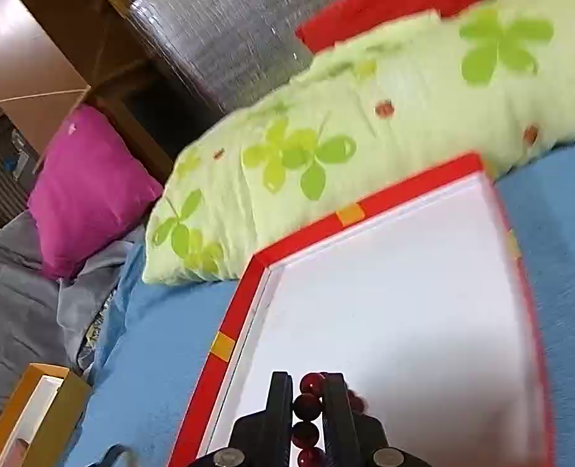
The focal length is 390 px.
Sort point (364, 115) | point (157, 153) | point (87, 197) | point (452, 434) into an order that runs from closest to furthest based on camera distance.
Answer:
point (452, 434)
point (364, 115)
point (87, 197)
point (157, 153)

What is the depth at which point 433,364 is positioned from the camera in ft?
0.694

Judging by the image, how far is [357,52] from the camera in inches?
25.39

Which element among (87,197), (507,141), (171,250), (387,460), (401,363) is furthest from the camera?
(87,197)

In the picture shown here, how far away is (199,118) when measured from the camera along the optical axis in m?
1.114

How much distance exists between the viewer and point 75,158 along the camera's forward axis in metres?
0.843

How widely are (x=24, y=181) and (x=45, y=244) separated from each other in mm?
3980

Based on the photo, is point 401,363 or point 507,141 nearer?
point 401,363

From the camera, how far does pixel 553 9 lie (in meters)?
0.253

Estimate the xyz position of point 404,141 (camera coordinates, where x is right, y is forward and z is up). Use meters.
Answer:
(0.108, 0.344, 0.088)

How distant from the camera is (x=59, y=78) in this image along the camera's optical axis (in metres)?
0.885

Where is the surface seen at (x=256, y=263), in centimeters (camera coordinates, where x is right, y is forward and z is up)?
(-3.4, 43.5, -3.3)

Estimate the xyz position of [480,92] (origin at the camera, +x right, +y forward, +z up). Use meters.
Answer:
(0.165, 0.290, 0.128)

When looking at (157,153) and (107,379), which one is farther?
(157,153)

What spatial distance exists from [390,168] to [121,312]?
0.563 meters

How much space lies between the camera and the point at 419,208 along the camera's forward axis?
338mm

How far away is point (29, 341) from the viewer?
2.298ft

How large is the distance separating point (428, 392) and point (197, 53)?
3.407ft

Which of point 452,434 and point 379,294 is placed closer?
point 452,434

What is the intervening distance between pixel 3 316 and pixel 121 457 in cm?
61.3

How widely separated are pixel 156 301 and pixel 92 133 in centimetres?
50.3

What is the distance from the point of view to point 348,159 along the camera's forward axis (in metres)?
0.376

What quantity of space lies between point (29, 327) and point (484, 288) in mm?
892
